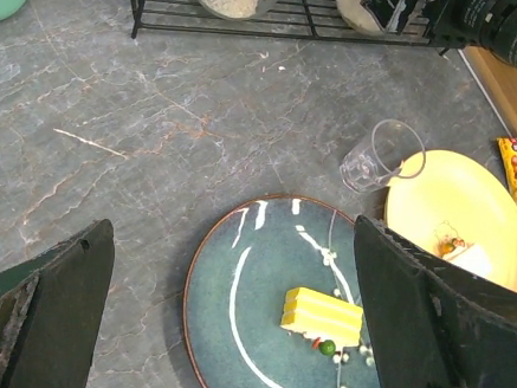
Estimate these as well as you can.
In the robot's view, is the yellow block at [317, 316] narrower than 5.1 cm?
yes

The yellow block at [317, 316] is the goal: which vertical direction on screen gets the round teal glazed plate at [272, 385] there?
up

